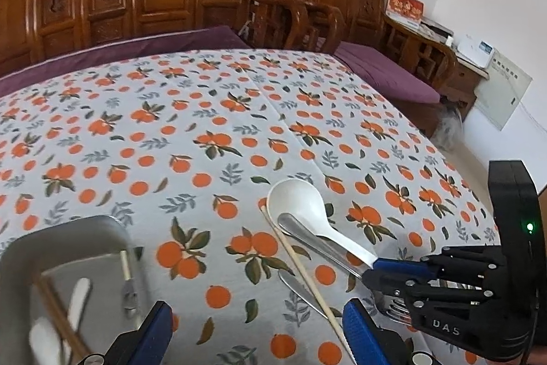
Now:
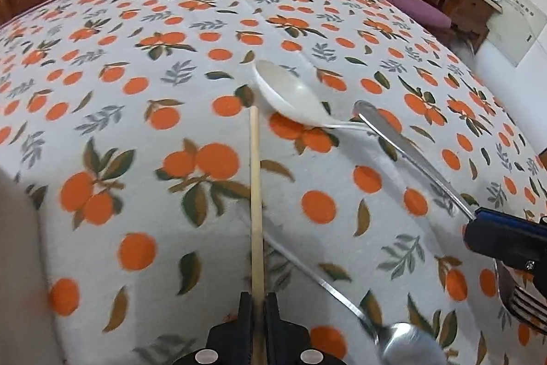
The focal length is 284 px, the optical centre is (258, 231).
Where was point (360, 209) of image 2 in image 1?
[350, 277]
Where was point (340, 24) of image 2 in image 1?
[342, 129]
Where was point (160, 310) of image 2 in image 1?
[234, 331]
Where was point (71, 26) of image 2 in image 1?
[128, 103]
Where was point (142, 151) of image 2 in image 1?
[215, 232]
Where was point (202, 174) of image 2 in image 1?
[256, 252]
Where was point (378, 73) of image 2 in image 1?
[368, 175]
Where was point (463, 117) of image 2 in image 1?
[430, 204]
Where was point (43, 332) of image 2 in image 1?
hidden
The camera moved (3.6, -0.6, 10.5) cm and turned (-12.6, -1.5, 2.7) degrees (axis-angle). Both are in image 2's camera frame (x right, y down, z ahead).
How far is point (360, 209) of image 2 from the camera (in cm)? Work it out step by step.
Same point in image 1: (350, 277)
Lens distortion: small
With the camera's turn undone = (350, 277) rotated by (12.6, 1.5, -2.7) degrees = (358, 210)
Disparity in x = 358 - 360 = -2 px, too small to triangulate
Estimated depth: about 16.1 cm
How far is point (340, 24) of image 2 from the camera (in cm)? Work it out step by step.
Same point in image 1: (342, 129)
Lens distortion: too large to triangulate
Estimated depth: about 26.5 cm
